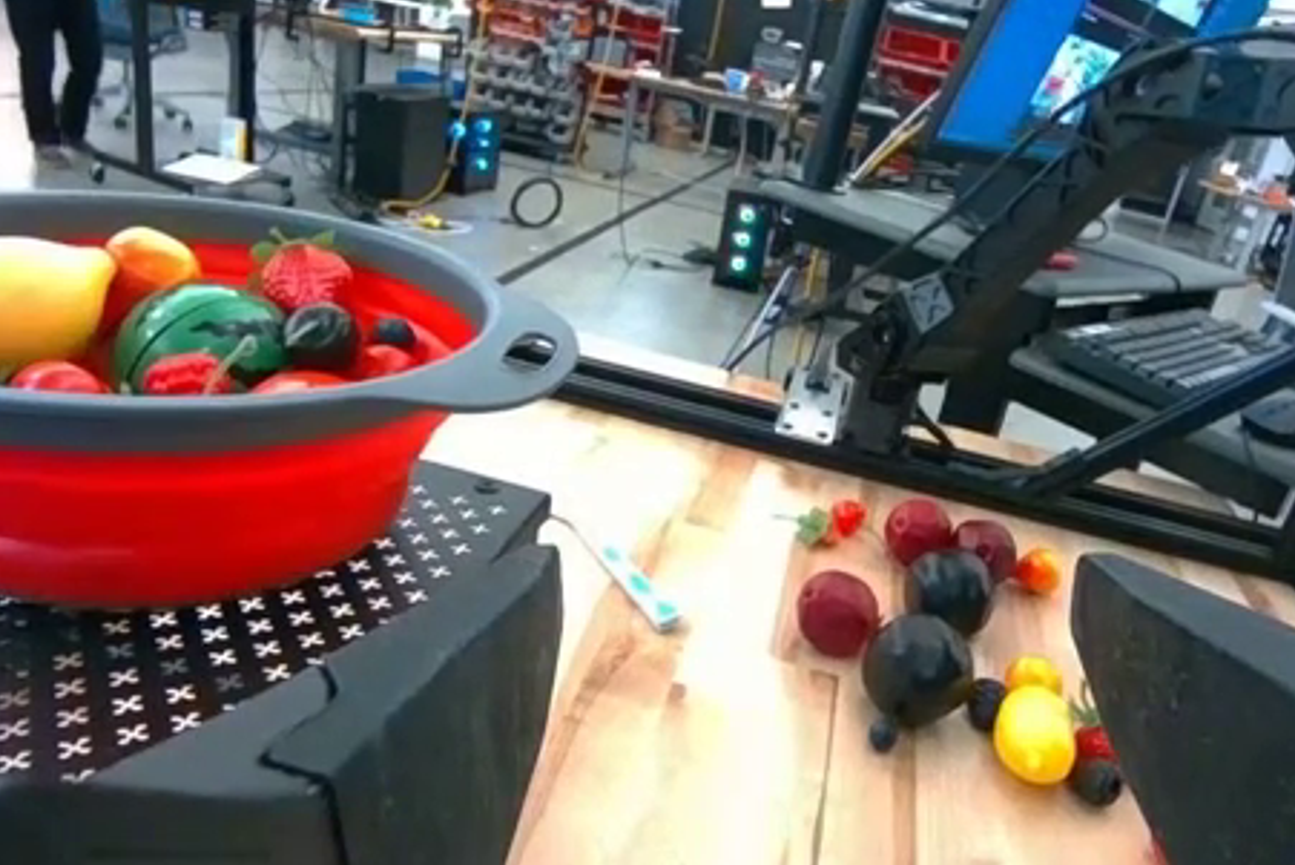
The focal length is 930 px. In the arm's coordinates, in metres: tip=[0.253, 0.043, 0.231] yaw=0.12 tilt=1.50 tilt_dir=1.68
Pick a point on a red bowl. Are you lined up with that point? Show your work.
Red bowl: at (87, 501)
Going straight down, the gripper lands: below the image
Gap right in the image ≈ -0.147 m
Gap up in the image ≈ 0.091 m
Image right, in the arm's axes = (cos(yaw), sin(yaw)) = (cos(0.12), sin(0.12)) = (0.993, 0.120)
Image up, in the arm's axes = (-sin(yaw), cos(yaw)) = (-0.120, 0.993)
Move = gap right × image right + gap up × image up = -0.147 × (0.993, 0.120) + 0.091 × (-0.120, 0.993) = (-0.157, 0.073) m
Target = tip + move = (0.253, 0.043) + (-0.157, 0.073) = (0.096, 0.116) m
Distance to move = √((-0.157)² + 0.073²) = 0.173 m
Lined up (within 0.02 m)? 0.173 ≥ 0.02, so no
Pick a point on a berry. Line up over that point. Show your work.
Berry: at (989, 691)
Going straight down, the gripper lands: below the image
Gap right in the image ≈ 0.178 m
Gap up in the image ≈ 0.313 m
Image right, in the arm's axes = (cos(yaw), sin(yaw)) = (cos(0.12), sin(0.12)) = (0.993, 0.120)
Image up, in the arm's axes = (-sin(yaw), cos(yaw)) = (-0.120, 0.993)
Move = gap right × image right + gap up × image up = 0.178 × (0.993, 0.120) + 0.313 × (-0.120, 0.993) = (0.139, 0.332) m
Target = tip + move = (0.253, 0.043) + (0.139, 0.332) = (0.392, 0.375) m
Distance to move = √(0.139² + 0.332²) = 0.360 m
Lined up before moving (within 0.02 m)? 0.360 ≥ 0.02, so no
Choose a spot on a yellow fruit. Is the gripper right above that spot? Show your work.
Yellow fruit: at (12, 288)
Going straight down, the gripper lands: below the image
Gap right in the image ≈ -0.222 m
Gap up in the image ≈ 0.177 m
Image right, in the arm's axes = (cos(yaw), sin(yaw)) = (cos(0.12), sin(0.12)) = (0.993, 0.120)
Image up, in the arm's axes = (-sin(yaw), cos(yaw)) = (-0.120, 0.993)
Move = gap right × image right + gap up × image up = -0.222 × (0.993, 0.120) + 0.177 × (-0.120, 0.993) = (-0.242, 0.149) m
Target = tip + move = (0.253, 0.043) + (-0.242, 0.149) = (0.011, 0.192) m
Distance to move = √((-0.242)² + 0.149²) = 0.284 m
Lined up (within 0.02 m)? 0.284 ≥ 0.02, so no
